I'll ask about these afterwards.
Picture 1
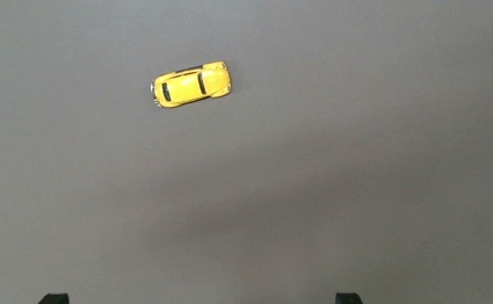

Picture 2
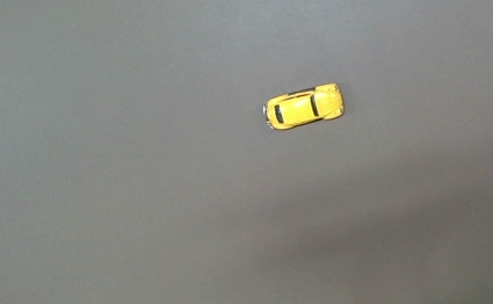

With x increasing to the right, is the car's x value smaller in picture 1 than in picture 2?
yes
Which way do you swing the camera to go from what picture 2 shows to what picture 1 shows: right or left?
right
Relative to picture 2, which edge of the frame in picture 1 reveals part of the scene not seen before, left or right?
right
